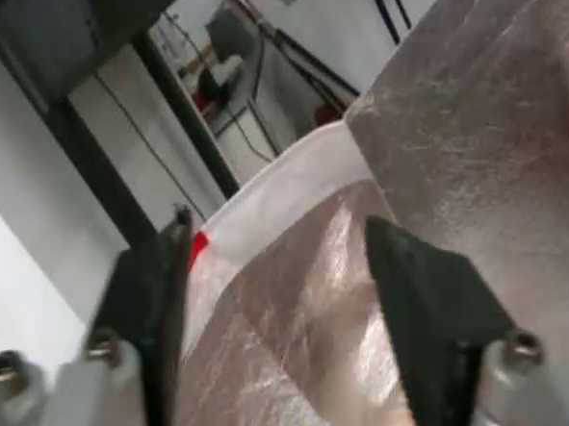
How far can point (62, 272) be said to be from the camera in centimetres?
77.7

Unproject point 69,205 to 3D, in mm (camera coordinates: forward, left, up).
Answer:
(850, 405, 11)

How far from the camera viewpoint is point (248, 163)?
5.873 ft

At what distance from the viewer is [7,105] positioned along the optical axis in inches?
31.15

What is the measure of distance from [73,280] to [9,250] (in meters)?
0.114

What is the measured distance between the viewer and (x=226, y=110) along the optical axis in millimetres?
1885

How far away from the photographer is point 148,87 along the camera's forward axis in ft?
4.375

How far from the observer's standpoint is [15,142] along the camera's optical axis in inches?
30.72

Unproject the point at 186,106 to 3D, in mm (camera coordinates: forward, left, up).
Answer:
(1338, 284, 228)

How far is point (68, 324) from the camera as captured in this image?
2.526 feet

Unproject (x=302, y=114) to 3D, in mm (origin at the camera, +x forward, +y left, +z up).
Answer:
(2935, -103, 446)

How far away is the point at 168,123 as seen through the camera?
4.507 feet

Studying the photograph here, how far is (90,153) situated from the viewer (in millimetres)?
773
